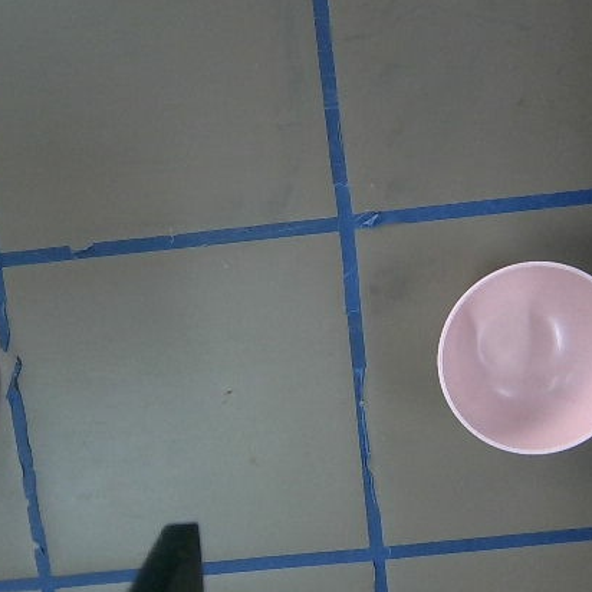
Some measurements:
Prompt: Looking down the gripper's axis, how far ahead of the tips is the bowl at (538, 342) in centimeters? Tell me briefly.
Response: It's 28.9 cm.

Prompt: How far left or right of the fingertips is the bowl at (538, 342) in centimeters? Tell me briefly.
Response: About 11.1 cm to the right, I think.

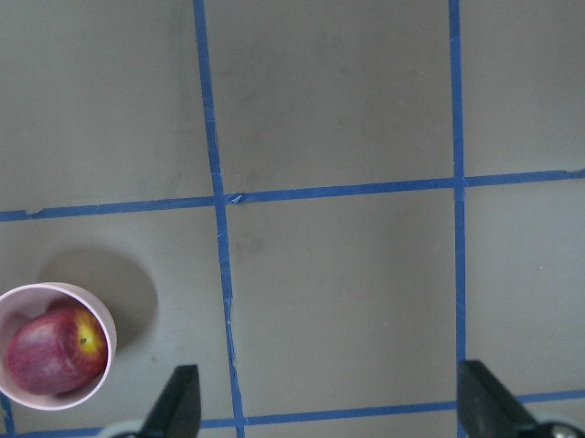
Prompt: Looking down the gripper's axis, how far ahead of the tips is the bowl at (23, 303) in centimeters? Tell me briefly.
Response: It's 23.6 cm.

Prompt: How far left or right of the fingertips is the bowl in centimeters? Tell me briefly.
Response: About 27.2 cm to the left, I think.

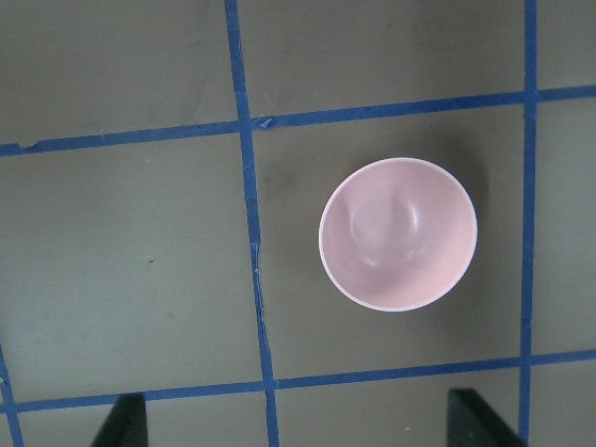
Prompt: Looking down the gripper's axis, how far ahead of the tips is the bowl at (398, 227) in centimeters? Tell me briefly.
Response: It's 26.3 cm.

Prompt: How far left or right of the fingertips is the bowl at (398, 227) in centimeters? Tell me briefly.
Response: About 10.5 cm to the right, I think.

